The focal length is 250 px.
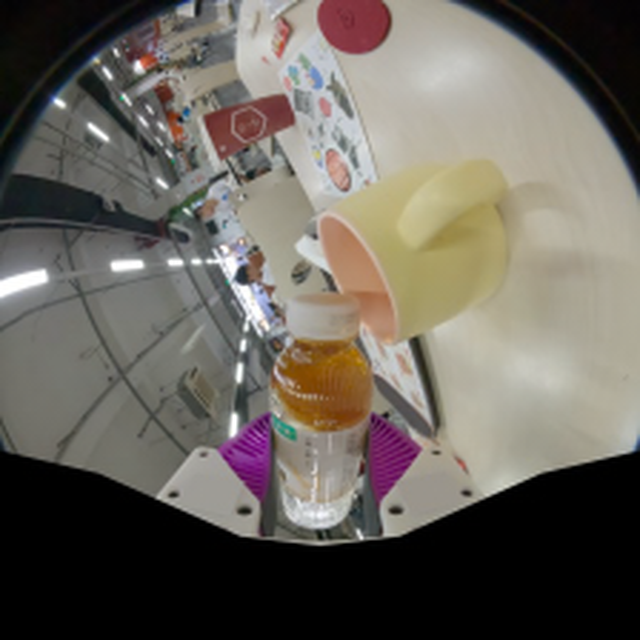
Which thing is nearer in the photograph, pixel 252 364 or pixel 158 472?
pixel 158 472

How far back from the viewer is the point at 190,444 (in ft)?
12.918

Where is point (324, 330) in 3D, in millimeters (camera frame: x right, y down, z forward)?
(2, 4, 102)

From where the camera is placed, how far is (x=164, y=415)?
12.068ft

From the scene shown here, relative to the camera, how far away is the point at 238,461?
3.61 inches

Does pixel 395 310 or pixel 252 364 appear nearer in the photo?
pixel 395 310

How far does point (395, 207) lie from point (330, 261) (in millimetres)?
77

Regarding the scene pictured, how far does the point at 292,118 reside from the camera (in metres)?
0.266

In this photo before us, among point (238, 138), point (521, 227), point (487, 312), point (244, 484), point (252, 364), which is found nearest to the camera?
point (244, 484)

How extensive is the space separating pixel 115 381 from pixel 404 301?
4178 millimetres

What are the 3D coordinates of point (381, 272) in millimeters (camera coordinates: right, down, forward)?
(26, -20, 103)

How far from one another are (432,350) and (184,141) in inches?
322.45

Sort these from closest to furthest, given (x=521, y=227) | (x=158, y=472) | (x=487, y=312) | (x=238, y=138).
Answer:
(x=521, y=227) < (x=487, y=312) < (x=238, y=138) < (x=158, y=472)

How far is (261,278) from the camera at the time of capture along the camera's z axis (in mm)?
2520

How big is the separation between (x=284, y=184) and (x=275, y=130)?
0.413 metres

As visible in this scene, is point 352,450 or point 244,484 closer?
point 244,484

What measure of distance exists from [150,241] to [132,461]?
19.024ft

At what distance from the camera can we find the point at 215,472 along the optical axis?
3.07 inches

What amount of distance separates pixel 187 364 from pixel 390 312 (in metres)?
6.095

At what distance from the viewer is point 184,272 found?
6.761 meters

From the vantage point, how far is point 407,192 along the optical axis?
10.4 cm

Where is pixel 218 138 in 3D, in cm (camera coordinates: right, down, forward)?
(-13.1, -23.2, 23.6)

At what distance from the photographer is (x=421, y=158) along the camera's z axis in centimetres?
14.0
